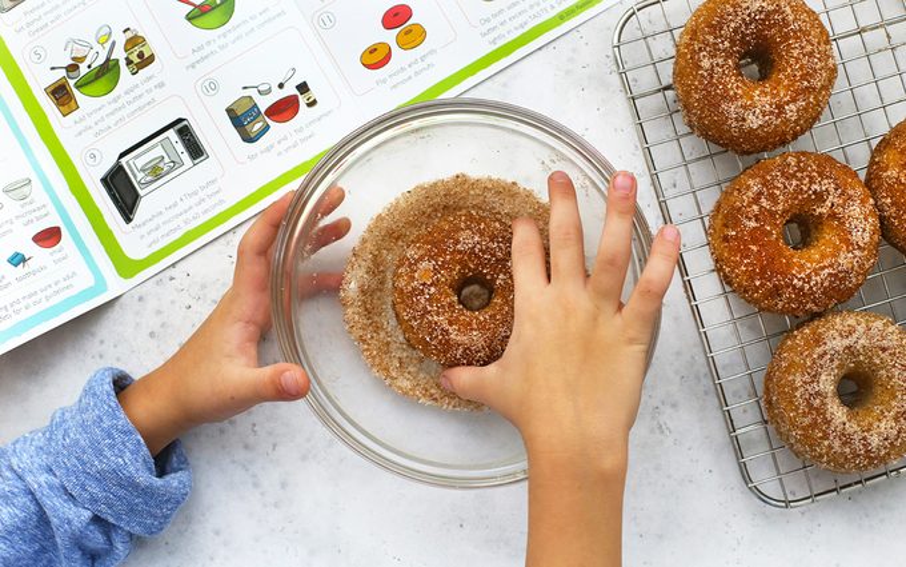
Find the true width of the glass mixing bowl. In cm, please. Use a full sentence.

The width of the glass mixing bowl is 18.8cm.

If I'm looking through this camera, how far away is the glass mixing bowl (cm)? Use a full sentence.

The picture puts the glass mixing bowl at a depth of 63.5cm.

